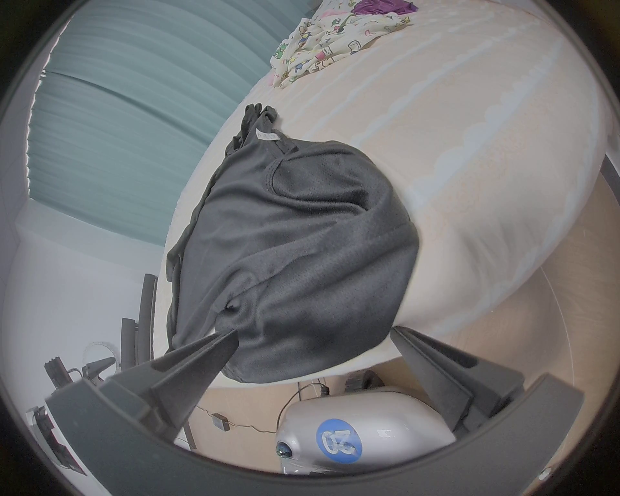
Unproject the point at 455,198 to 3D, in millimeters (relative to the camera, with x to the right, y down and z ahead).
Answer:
(80, -27, 71)

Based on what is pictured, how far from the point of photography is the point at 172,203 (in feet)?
5.340

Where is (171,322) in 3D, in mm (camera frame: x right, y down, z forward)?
(-346, 185, 325)

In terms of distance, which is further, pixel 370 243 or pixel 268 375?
pixel 268 375

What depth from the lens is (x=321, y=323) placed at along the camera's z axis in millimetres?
91

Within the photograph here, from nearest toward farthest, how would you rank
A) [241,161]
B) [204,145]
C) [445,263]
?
[445,263] → [241,161] → [204,145]

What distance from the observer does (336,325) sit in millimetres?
87

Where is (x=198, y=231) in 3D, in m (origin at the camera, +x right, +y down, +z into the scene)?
(-0.271, -0.041, 0.361)

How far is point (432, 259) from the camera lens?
0.244 feet

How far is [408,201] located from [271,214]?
0.115 m

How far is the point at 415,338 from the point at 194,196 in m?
0.774

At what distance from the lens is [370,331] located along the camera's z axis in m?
0.082

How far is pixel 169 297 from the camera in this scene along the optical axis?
45.3 cm

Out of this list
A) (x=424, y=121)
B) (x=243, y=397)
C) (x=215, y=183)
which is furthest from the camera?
(x=243, y=397)

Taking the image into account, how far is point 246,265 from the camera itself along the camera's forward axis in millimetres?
144

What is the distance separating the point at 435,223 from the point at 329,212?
0.065 m

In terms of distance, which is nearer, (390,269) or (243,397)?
(390,269)

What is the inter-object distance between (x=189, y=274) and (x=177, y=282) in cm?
10.8

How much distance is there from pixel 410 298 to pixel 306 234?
76 millimetres

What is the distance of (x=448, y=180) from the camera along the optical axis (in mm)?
75

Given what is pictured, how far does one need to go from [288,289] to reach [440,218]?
3.99 inches

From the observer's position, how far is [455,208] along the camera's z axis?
7.1cm

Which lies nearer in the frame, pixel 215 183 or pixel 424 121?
pixel 424 121
